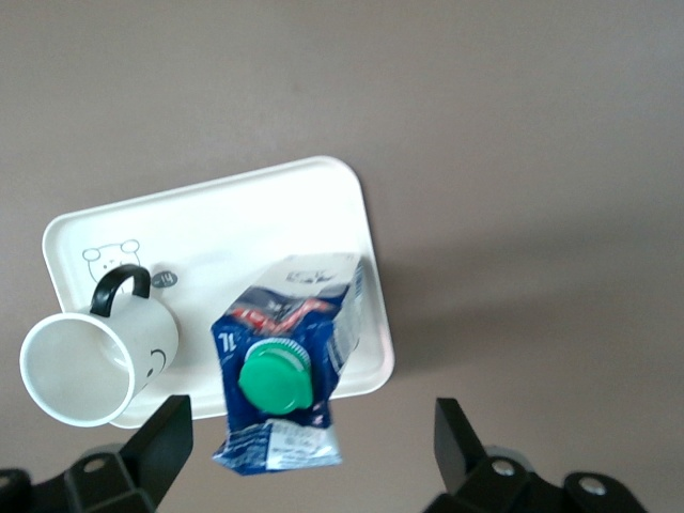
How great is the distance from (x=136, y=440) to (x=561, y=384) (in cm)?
37.3

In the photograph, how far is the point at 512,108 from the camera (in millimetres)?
344

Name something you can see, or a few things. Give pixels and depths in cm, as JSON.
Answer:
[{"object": "green screw cap", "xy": [275, 376], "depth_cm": 19.3}]

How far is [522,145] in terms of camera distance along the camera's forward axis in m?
0.348

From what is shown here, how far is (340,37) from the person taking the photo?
1.141 feet

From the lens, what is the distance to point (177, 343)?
0.408m

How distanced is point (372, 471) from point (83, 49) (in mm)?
482

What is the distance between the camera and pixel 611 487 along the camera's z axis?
9.5 centimetres

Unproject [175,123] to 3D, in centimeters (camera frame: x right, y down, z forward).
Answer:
(-15.3, -12.2, 37.3)

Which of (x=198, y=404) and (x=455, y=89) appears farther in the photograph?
(x=198, y=404)

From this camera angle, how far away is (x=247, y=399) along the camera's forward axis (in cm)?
20.1

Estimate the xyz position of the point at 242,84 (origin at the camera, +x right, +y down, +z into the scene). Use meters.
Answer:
(-0.090, -0.152, 0.362)

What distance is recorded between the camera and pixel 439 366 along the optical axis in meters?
0.386

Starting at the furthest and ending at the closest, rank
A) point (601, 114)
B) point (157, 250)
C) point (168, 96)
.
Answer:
point (157, 250), point (168, 96), point (601, 114)

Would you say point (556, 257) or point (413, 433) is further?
point (413, 433)

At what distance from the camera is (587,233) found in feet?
1.164

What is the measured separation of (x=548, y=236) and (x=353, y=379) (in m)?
0.216

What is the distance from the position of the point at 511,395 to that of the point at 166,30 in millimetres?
455
